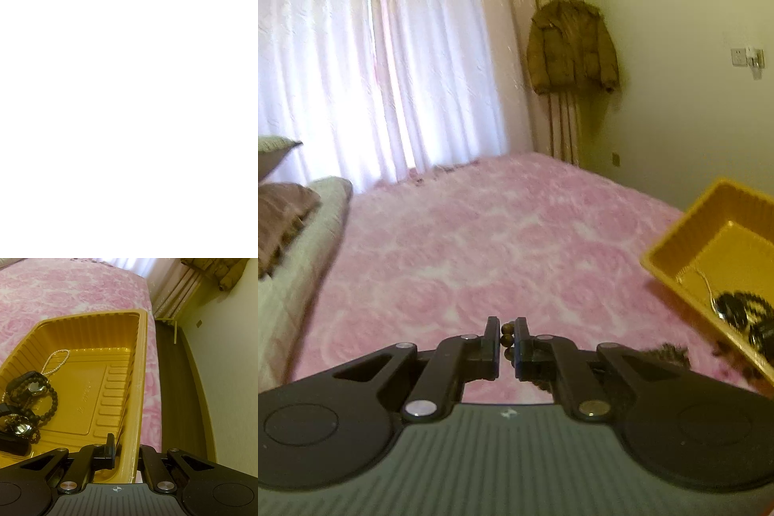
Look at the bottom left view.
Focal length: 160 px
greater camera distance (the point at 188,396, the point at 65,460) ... point at 188,396
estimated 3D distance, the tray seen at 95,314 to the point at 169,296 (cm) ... 172.5
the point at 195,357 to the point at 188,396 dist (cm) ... 49.8
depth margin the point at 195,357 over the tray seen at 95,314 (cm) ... 135.2
